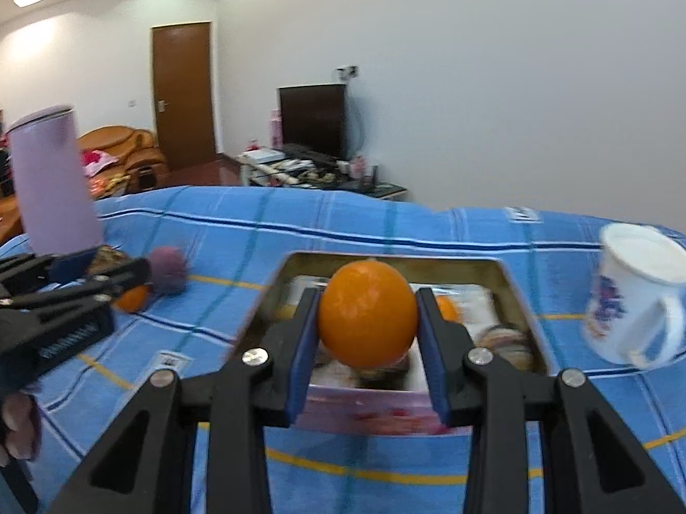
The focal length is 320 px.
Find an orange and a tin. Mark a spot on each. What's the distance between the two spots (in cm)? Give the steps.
Orange: pixel (368, 312), depth ≈ 9.9 cm
Tin: pixel (511, 285), depth ≈ 23.6 cm
Offset in the image plane ≈ 12.1 cm
Depth offset = 23.6 - 9.9 = 13.7 cm
Distance = √(offset in the image plane² + depth offset²) = √(12.1² + 13.7²) = 18.3 cm
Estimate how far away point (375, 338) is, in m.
0.097
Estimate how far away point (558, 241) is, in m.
0.296
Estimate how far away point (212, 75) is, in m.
3.820
